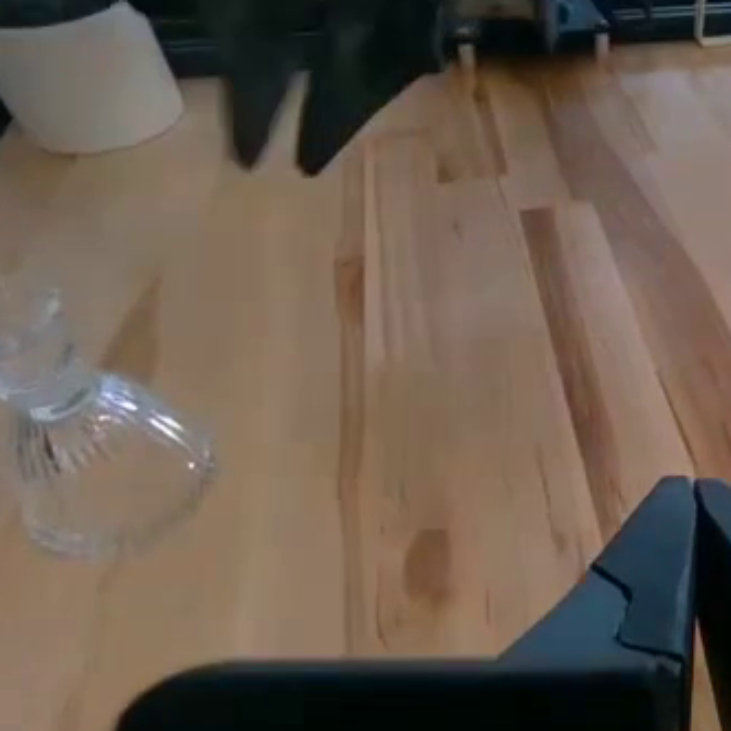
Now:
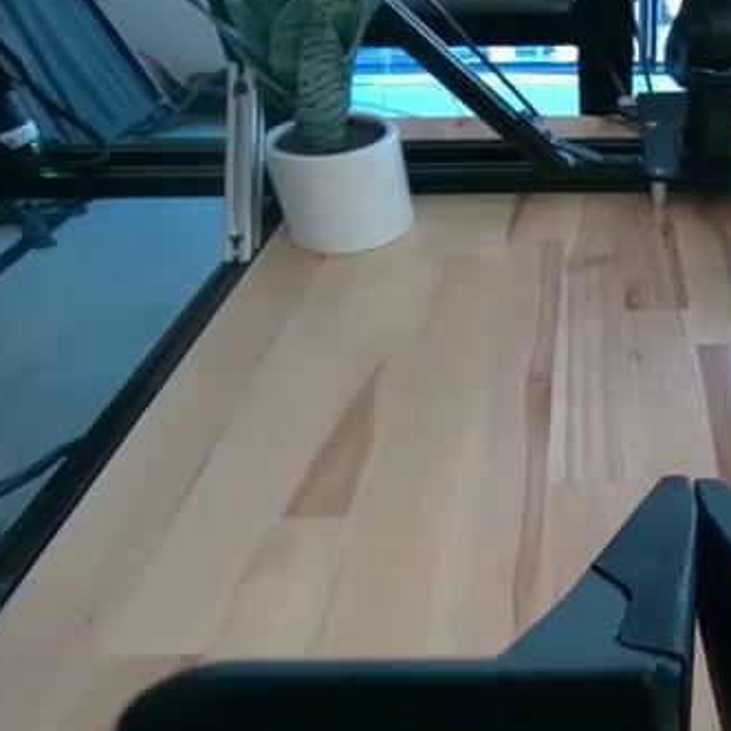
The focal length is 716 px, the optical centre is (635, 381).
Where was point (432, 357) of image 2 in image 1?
[222, 255]
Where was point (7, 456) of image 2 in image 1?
out of view
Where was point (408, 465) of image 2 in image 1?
[204, 373]
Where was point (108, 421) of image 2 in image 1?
out of view
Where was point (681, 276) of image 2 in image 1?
[498, 142]
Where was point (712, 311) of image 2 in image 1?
[533, 175]
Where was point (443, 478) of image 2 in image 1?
[247, 381]
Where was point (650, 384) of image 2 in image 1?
[472, 255]
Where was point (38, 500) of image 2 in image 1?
out of view
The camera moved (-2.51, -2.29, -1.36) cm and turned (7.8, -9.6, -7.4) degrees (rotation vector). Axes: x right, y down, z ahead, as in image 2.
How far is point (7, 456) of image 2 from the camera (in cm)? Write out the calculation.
Same point in image 1: out of view, so can't triangulate
Depth by eye ≈ 36.6 cm
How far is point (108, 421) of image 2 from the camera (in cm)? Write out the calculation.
Same point in image 1: out of view, so can't triangulate
Depth by eye ≈ 38.7 cm
